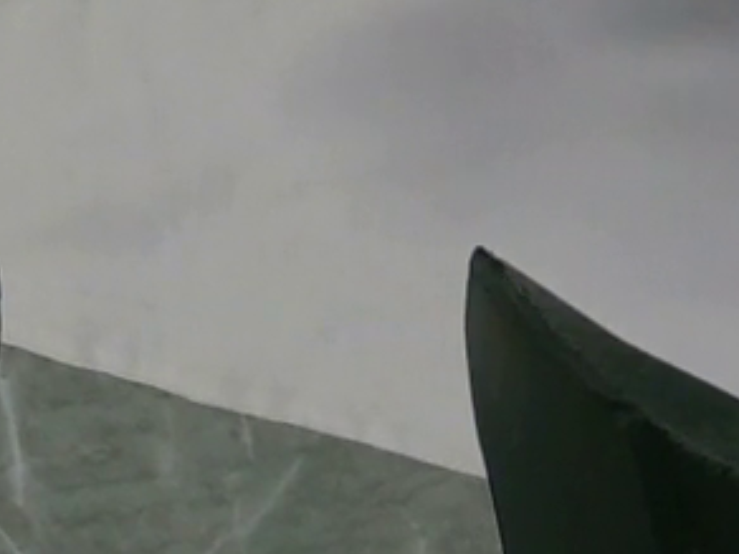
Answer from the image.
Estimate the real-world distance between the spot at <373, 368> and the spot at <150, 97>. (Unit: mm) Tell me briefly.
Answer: Around 86 millimetres.
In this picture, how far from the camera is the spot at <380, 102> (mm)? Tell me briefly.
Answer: Looks like 205 millimetres.
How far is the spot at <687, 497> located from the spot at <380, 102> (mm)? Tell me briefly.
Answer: approx 142 millimetres
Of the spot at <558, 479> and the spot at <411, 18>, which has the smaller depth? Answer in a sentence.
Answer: The spot at <558, 479> is in front.
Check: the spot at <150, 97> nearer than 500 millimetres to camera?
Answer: Yes
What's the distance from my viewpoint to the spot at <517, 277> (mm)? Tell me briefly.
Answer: Roughly 135 millimetres.
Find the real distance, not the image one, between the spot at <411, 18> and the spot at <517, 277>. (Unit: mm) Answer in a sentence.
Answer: That's roughly 77 millimetres.
